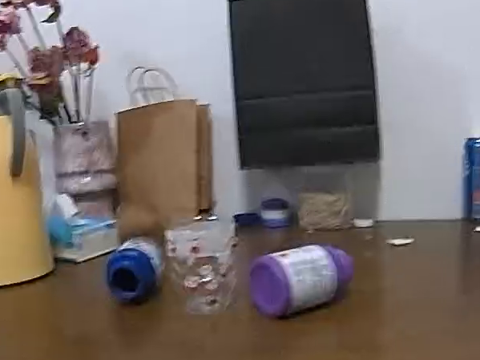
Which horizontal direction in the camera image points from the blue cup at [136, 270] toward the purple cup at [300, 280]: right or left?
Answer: Right.
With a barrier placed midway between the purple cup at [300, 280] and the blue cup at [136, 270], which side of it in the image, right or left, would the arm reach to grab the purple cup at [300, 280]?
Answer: Right.
